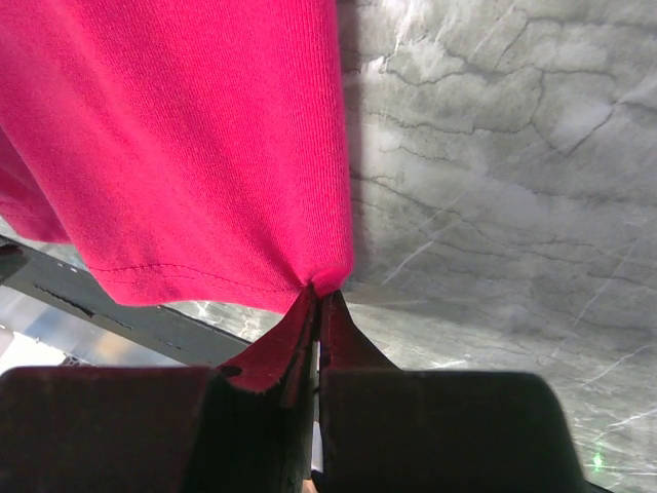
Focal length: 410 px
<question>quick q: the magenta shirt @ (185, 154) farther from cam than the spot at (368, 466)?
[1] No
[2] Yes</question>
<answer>2</answer>
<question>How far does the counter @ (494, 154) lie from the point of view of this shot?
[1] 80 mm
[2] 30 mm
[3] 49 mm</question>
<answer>1</answer>
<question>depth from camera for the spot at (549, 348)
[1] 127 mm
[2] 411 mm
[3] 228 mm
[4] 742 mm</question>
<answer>1</answer>
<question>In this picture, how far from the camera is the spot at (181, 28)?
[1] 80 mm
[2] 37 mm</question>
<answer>1</answer>
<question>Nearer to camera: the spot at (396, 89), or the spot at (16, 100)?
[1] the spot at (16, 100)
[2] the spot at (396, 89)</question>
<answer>2</answer>
